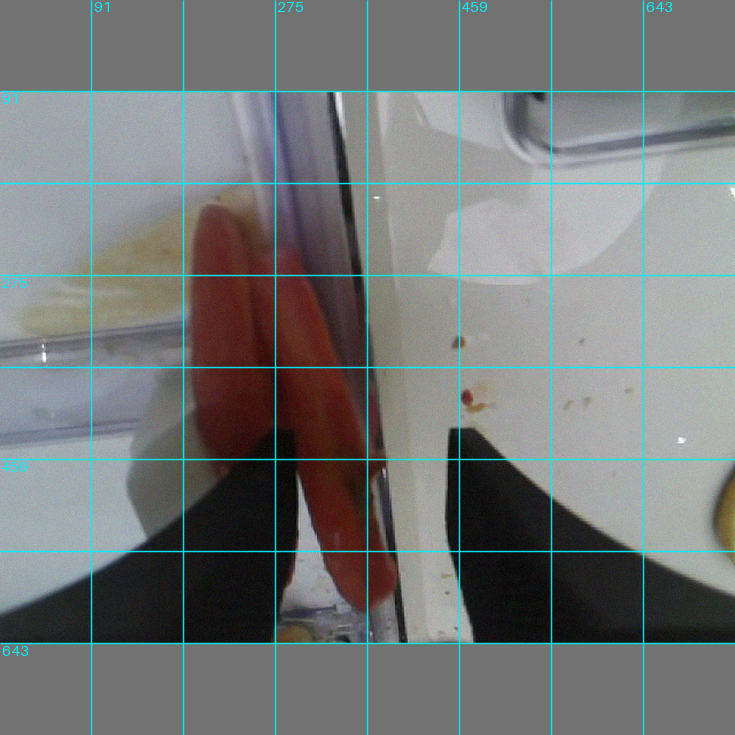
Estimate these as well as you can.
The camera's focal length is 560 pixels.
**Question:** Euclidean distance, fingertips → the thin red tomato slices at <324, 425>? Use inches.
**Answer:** 0.7 inches

